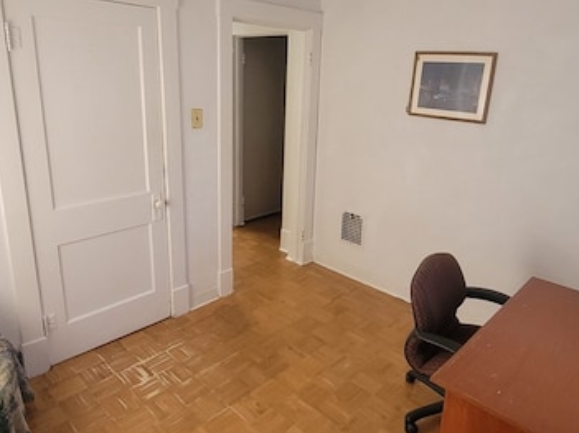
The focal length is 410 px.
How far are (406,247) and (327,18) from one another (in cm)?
191

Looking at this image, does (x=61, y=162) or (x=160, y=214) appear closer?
(x=61, y=162)

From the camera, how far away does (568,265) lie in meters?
2.45

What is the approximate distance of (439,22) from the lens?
8.62ft

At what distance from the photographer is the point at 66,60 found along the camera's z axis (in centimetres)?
206

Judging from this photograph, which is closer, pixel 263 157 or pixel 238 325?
pixel 238 325

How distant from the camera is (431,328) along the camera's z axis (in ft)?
6.35

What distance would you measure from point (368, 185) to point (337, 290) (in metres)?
0.89

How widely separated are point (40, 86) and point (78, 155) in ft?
1.31

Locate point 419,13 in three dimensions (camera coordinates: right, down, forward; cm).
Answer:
(88, -138, 270)

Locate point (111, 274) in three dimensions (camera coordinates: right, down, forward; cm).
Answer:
(-110, 34, 259)

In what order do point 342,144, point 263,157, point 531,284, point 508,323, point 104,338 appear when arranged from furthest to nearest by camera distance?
point 263,157 → point 342,144 → point 104,338 → point 531,284 → point 508,323

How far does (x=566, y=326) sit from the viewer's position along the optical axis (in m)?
1.75

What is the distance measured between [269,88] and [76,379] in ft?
10.9

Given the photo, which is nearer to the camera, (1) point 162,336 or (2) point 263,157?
(1) point 162,336

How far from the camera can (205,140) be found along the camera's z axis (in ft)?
9.10

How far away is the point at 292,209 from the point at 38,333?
2164mm

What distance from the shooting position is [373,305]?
324 centimetres

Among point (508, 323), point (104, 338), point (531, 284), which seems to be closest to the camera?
point (508, 323)

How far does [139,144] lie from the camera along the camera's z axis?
2.46m

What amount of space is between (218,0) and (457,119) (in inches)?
67.7

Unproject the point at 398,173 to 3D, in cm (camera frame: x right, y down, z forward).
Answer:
(81, -34, 309)

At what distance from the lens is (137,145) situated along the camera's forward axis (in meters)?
2.46
